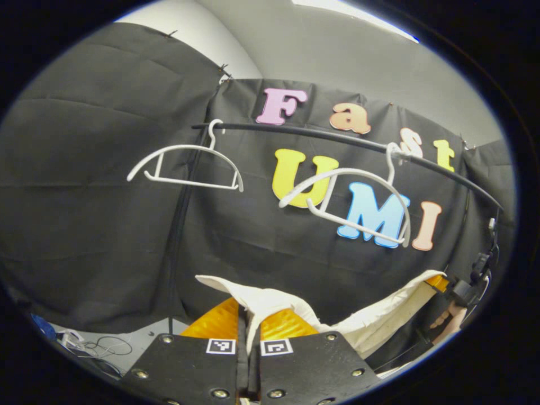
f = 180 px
the rail at pixel <339, 137> depth - 0.35 meters
farther of point <333, 176> and point <139, 140> - point <139, 140>
which farther point <283, 324> vs point <176, 93> - point <176, 93>
depth order point <168, 149> vs point <366, 238> - farther - point <366, 238>
camera-to-point <377, 242> distance - 0.75 meters
point-to-point distance point <139, 140>–the rail at pixel <339, 137> - 0.89 meters
